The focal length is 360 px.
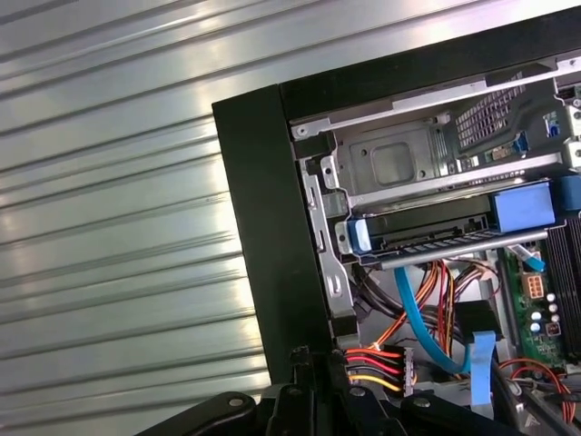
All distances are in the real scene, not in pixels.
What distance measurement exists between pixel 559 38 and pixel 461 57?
4.3 centimetres

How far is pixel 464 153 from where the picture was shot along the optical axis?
0.304 metres

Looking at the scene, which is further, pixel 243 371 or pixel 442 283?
pixel 243 371

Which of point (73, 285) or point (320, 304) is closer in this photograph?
point (320, 304)

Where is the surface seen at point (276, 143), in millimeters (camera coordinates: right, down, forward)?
(-7, -39, 178)

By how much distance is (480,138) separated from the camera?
10.61 inches

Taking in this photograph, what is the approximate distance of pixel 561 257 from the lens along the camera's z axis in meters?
0.305

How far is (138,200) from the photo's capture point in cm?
37.6

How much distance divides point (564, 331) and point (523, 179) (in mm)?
199

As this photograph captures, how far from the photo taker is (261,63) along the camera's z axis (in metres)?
0.354

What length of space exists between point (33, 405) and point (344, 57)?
0.503 m

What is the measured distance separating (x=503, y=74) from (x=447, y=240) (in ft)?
0.281

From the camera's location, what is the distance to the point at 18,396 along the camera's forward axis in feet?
1.318

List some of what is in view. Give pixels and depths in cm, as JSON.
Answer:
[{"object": "disk", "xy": [427, 229], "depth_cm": 18.9}, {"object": "bright blue rail", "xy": [521, 206], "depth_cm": 18.0}]

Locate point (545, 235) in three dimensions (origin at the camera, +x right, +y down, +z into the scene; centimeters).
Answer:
(13.4, 0.7, 18.7)

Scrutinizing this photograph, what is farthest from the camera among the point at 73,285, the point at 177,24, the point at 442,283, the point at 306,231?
the point at 73,285

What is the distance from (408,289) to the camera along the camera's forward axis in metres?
0.234

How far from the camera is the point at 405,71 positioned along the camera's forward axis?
0.168 metres
